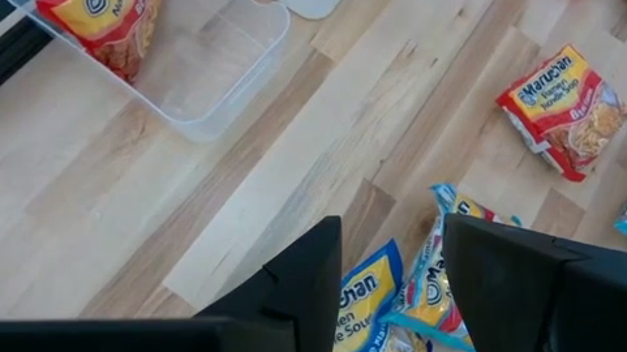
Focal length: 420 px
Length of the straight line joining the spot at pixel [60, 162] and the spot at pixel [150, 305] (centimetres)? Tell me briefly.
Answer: Straight line: 15 centimeters.
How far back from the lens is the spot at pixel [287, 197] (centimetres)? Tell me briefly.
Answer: I'd estimate 40 centimeters.
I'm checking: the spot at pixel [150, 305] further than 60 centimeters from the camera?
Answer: No
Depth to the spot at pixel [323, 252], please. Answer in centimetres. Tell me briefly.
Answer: Somewhere near 8 centimeters.
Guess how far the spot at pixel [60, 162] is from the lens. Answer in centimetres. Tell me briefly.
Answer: It's 39 centimeters away.
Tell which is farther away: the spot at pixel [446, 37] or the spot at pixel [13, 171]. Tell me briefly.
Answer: That would be the spot at pixel [446, 37].
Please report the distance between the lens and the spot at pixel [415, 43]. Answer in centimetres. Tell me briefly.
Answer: It's 46 centimeters away.
